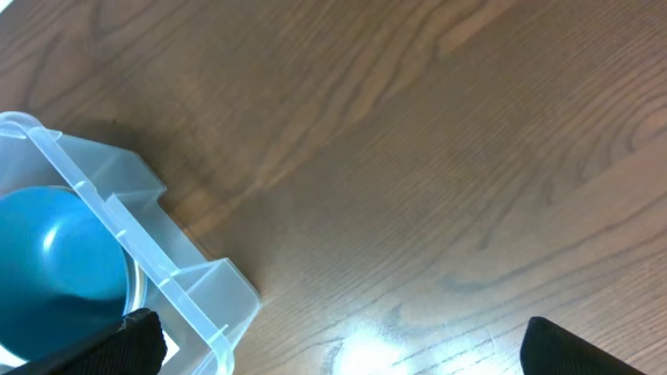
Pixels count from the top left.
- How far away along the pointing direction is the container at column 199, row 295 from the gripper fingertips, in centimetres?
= 18.1
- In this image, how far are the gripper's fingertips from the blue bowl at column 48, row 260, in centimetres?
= 44.2
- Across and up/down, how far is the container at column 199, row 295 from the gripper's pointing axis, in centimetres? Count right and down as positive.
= [-11.6, 12.6]
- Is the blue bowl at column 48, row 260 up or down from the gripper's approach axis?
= down
